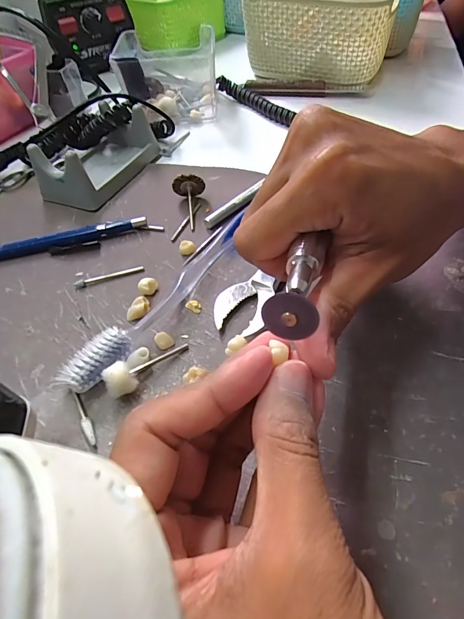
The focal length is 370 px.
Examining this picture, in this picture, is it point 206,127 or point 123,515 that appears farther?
point 206,127

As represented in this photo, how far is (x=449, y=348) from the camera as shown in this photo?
0.616ft

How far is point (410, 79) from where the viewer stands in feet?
1.340

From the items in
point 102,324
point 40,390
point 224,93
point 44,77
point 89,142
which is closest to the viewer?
point 40,390

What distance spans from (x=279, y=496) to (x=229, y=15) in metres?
0.663

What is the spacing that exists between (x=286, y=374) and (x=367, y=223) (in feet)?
0.212

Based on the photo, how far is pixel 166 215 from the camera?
0.918ft

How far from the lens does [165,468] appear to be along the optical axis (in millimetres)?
107

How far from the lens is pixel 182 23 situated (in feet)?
1.614

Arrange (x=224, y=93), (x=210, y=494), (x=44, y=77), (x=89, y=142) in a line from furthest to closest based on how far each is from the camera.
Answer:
(x=224, y=93) → (x=44, y=77) → (x=89, y=142) → (x=210, y=494)

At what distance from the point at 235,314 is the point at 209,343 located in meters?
0.023

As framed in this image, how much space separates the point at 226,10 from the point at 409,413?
2.040 feet

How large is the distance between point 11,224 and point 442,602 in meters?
0.329

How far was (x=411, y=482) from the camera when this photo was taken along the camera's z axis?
0.152 meters

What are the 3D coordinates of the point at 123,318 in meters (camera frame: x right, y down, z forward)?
(-0.062, 0.004, 0.222)

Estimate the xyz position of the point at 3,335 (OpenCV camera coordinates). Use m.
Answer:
(-0.128, 0.014, 0.222)

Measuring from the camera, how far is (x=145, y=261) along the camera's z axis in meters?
0.250

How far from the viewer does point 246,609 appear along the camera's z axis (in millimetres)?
84

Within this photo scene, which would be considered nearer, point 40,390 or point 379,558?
point 379,558

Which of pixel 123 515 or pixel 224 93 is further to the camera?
pixel 224 93

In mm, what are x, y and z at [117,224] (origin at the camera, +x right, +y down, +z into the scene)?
(-79, -59, 263)

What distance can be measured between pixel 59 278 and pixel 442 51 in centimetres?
56.3

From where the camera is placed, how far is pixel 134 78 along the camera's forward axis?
34.2 cm
